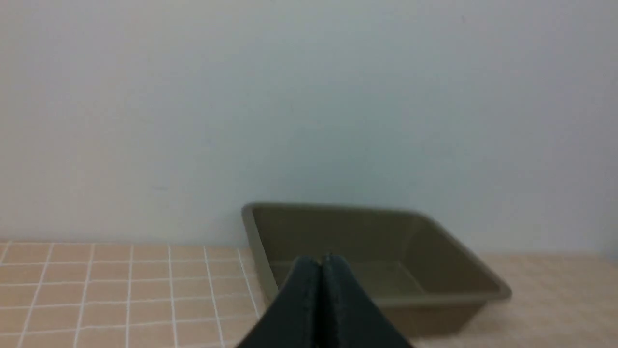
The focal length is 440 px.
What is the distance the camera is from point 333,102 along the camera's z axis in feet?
1.923

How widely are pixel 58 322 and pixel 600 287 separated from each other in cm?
91.5

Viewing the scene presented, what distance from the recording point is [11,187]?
1.745 ft

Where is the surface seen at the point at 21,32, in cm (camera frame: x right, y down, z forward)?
(-31.2, -15.8, 47.0)

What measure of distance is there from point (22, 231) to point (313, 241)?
0.377 metres

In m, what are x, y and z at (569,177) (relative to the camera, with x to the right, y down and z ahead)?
(0.442, -0.003, 0.750)

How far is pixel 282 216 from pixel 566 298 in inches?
21.25

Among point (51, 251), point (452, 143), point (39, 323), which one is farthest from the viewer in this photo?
point (452, 143)

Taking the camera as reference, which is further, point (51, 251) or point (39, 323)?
point (51, 251)

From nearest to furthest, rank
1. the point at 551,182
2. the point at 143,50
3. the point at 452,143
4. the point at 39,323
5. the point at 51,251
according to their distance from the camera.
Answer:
1. the point at 39,323
2. the point at 143,50
3. the point at 51,251
4. the point at 452,143
5. the point at 551,182

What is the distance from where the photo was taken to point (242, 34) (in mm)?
523

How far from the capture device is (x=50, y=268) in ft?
1.738

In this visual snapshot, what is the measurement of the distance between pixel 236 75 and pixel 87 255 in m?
0.304

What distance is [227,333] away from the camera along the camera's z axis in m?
0.497

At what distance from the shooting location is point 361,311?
0.283 feet

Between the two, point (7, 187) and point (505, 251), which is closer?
point (7, 187)

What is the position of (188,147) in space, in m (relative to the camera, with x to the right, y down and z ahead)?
(-0.158, -0.041, 0.565)

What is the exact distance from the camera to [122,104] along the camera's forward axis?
0.524m

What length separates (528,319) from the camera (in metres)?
0.672

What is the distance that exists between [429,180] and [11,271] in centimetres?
57.1

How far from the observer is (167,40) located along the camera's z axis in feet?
1.664

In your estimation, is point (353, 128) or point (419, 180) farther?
point (419, 180)

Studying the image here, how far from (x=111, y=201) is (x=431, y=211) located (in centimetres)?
47.7
